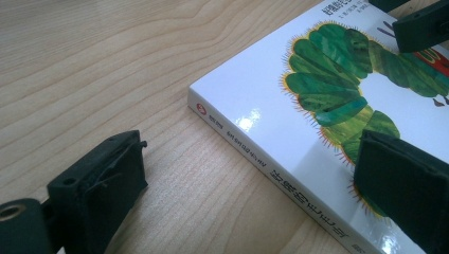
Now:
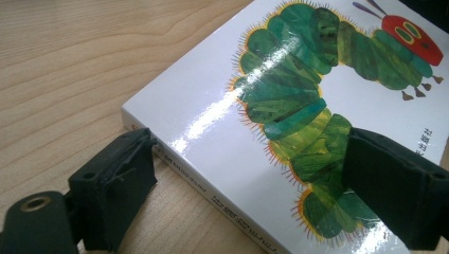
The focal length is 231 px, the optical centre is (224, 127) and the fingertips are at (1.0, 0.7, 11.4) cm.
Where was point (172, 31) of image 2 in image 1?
[200, 13]
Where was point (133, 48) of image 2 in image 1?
[168, 32]
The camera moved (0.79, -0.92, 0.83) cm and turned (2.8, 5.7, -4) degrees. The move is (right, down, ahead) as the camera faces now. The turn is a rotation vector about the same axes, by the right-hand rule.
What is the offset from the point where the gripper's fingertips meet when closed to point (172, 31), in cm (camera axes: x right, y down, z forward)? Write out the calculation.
In image 1: (200, 13)
Lens distortion: small
Corrected for the turn = (200, 13) rotated by (-2.8, -5.7, 4) degrees = (185, 23)
Parallax in x = 185 − 172 = 13 px
Pixels from centre = 185 − 224 = -39 px
Depth = (focal length × move right − pixels from centre × move ahead) / parallax = (231 × 0.79 − (-39) × 0.83) / 13 = (182.49 − (-32.37)) / 13 = 214.86 / 13 = 16.5 cm
Right of the camera = (x − centre x) × depth / focal length = (172 − 224) × 16.5 / 231 = -3.7 cm
Down from the camera = (y − centre y) × depth / focal length = (31 − 127) × 16.5 / 231 = -6.9 cm
Offset = (right, down, depth) − fingertips = (-3.7, -6.9, 16.5) − (1.0, 0.7, 11.4) = (-4.7, -7.6, 5.1) cm
If I closed now, would that point be between the fingertips? no
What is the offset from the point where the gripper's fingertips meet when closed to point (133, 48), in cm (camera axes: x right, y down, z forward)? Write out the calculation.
In image 1: (168, 32)
Lens distortion: small
Corrected for the turn = (168, 32) rotated by (-2.8, -5.7, 4) degrees = (151, 38)
Parallax in x = 151 − 133 = 18 px
Pixels from centre = 151 − 224 = -73 px
Depth = (focal length × move right − pixels from centre × move ahead) / parallax = (231 × 0.79 − (-73) × 0.83) / 18 = (182.49 − (-60.59)) / 18 = 243.08 / 18 = 13.5 cm
Right of the camera = (x − centre x) × depth / focal length = (133 − 224) × 13.5 / 231 = -5.3 cm
Down from the camera = (y − centre y) × depth / focal length = (48 − 127) × 13.5 / 231 = -4.6 cm
Offset = (right, down, depth) − fingertips = (-5.3, -4.6, 13.5) − (1.0, 0.7, 11.4) = (-6.3, -5.3, 2.1) cm
If I closed now, would that point be between the fingertips? no
